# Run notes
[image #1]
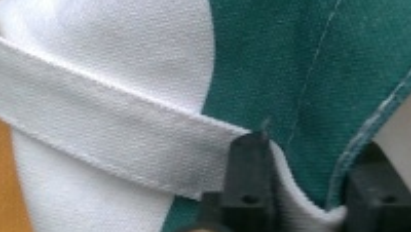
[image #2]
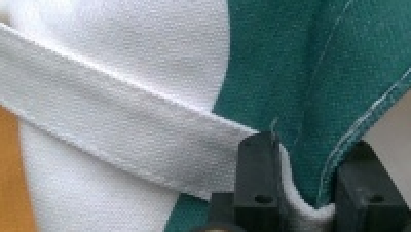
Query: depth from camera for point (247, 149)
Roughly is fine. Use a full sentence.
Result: The distance between the lens and point (247, 149) is 10 cm.
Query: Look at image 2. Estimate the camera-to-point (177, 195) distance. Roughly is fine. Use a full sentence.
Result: The estimated depth of point (177, 195) from the camera is 13 cm.
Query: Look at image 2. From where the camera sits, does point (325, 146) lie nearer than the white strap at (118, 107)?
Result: Yep
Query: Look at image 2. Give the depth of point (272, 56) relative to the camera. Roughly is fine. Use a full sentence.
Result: The distance between the lens and point (272, 56) is 13 cm.
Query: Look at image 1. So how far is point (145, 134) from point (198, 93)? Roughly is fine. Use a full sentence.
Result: distance from point (145, 134) to point (198, 93) is roughly 2 cm
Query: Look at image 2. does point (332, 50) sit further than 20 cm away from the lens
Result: Nope
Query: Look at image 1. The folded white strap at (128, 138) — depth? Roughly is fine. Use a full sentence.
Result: The folded white strap at (128, 138) appears at a camera distance of 11 cm.
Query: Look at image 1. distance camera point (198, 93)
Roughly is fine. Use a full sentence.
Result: Point (198, 93) appears at a camera distance of 12 cm.
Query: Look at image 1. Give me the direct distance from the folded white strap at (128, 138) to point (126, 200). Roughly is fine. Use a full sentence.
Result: The real-world distance between the folded white strap at (128, 138) and point (126, 200) is approximately 2 cm.
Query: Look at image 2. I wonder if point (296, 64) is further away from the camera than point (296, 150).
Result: Yep
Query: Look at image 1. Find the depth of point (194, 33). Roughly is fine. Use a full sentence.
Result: Looking through the camera, point (194, 33) is about 11 cm away.
